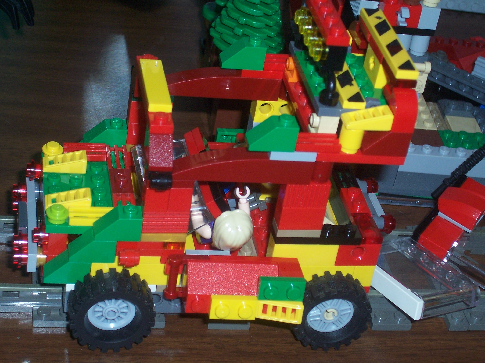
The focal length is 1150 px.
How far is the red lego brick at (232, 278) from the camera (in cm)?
39.9
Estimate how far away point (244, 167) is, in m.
0.386
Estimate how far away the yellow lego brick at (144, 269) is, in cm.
40.7
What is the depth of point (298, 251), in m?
0.411
